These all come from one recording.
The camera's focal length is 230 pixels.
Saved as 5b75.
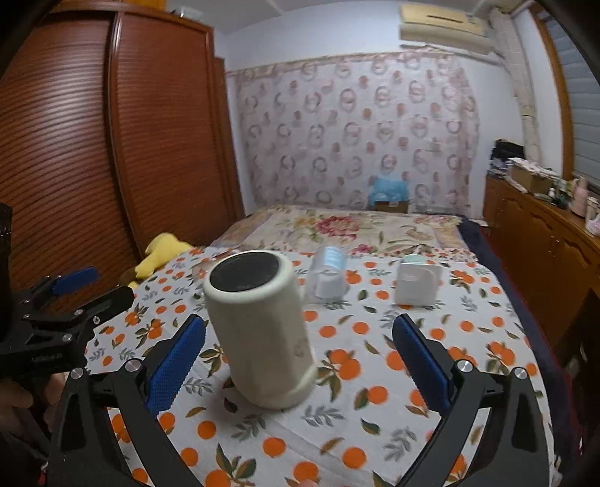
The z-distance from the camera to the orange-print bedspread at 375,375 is 20.6 cm.
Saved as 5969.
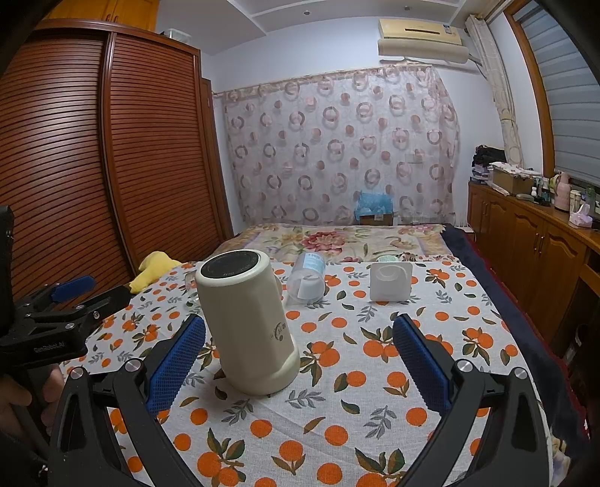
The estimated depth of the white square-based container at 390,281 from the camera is 31.7 cm.
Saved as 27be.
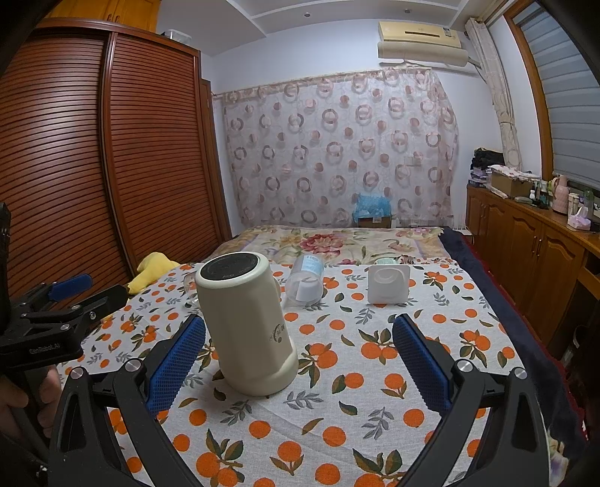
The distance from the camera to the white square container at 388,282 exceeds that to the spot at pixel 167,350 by 24.3 cm.
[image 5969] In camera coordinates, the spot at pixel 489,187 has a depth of 136.5 cm.
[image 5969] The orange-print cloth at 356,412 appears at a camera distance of 17.3 cm.
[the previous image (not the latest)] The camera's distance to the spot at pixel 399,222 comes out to 206.5 cm.
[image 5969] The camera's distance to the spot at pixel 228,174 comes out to 231.9 cm.
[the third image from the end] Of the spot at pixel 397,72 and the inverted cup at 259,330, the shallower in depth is the inverted cup at 259,330.
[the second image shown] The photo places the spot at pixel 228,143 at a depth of 219.8 cm.
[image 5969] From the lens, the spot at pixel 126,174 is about 76.6 cm away.
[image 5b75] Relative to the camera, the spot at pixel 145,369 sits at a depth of 6.3 cm.
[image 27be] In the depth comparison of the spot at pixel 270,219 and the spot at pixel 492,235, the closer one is the spot at pixel 492,235.
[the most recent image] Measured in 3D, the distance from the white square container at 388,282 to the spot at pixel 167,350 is 30.6 cm.
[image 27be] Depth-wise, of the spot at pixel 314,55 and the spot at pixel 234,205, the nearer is the spot at pixel 314,55.
